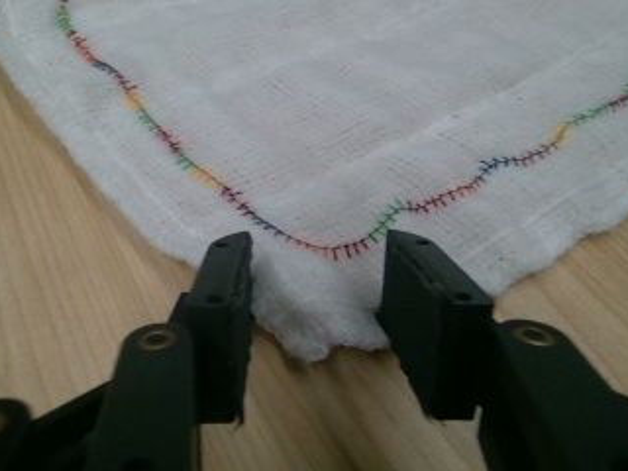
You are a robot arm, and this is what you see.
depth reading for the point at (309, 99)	5.4 inches
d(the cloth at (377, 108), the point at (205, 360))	3.9 inches
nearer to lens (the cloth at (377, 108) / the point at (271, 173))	the point at (271, 173)
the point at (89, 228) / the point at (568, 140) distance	5.7 inches
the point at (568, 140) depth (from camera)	5.3 inches
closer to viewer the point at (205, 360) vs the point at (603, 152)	the point at (205, 360)
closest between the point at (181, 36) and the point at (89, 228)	the point at (89, 228)
